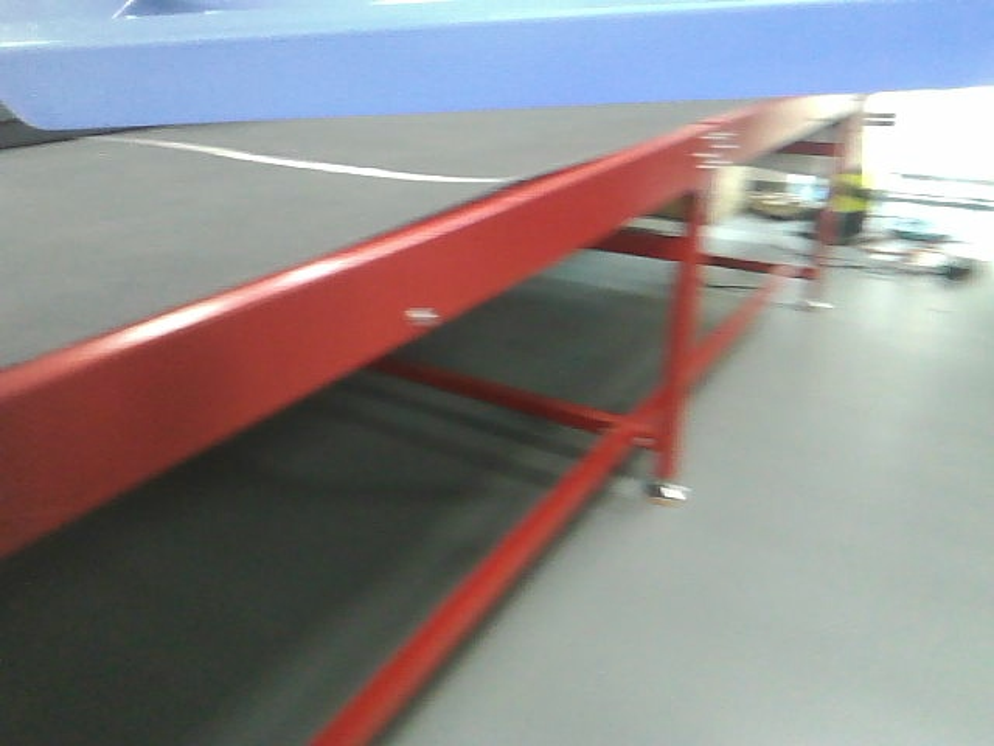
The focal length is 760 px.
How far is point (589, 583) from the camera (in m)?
1.422
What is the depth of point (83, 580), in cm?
145.1
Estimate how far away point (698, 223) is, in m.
1.405
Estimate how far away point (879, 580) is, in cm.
139.8
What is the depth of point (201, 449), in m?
0.537
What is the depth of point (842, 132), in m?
2.503
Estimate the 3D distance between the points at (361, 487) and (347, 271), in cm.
117.2
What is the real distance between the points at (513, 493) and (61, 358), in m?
1.297
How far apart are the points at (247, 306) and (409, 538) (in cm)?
107.3
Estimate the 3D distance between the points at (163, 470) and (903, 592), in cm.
132.5
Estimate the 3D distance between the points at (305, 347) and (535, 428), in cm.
137.4
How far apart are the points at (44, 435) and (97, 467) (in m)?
0.041
